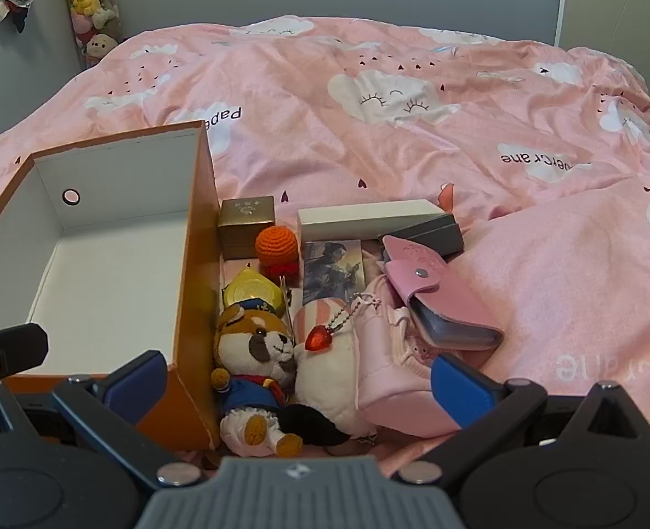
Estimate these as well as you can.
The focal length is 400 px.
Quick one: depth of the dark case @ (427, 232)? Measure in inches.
Approx. 13.8 in
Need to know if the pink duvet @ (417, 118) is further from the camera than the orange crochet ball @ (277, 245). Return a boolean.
True
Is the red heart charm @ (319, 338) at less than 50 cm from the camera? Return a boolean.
True
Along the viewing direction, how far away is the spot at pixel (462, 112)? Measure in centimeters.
Approx. 64.2 cm
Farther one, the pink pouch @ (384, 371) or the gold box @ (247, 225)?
The gold box
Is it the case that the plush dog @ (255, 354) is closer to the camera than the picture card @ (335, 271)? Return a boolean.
True
